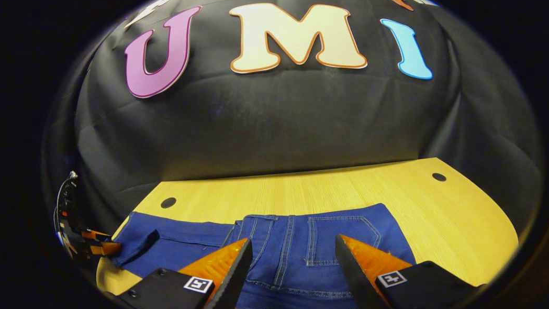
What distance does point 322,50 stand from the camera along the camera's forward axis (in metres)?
0.350

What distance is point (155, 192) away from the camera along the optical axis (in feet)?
1.632

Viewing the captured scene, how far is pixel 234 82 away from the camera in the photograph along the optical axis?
38.0 cm

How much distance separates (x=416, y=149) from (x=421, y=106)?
19.0 cm

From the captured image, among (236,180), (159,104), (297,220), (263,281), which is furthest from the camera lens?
(236,180)

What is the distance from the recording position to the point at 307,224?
27.0 centimetres

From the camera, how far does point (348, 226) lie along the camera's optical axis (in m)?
0.249

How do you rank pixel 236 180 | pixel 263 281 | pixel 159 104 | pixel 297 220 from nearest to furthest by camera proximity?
pixel 263 281
pixel 297 220
pixel 159 104
pixel 236 180

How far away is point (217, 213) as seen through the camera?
1.224 feet

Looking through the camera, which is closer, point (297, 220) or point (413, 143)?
point (297, 220)

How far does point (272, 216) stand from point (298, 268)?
13.7 centimetres

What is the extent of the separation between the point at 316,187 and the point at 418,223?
293mm

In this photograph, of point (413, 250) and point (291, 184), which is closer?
point (413, 250)

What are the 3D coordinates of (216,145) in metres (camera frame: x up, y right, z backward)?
(0.032, -0.170, -0.469)

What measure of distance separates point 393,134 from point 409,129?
0.078m

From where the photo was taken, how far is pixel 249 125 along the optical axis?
439 millimetres

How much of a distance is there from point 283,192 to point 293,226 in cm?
16.8

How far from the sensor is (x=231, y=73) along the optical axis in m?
0.368

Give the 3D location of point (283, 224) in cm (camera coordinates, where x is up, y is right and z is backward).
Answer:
(-14.3, 1.5, -27.6)

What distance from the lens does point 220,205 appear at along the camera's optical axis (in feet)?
1.328

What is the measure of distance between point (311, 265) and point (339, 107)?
0.418m

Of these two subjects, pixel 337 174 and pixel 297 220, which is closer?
pixel 297 220

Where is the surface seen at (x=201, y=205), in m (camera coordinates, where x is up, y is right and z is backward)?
(-0.153, -0.205, -0.409)
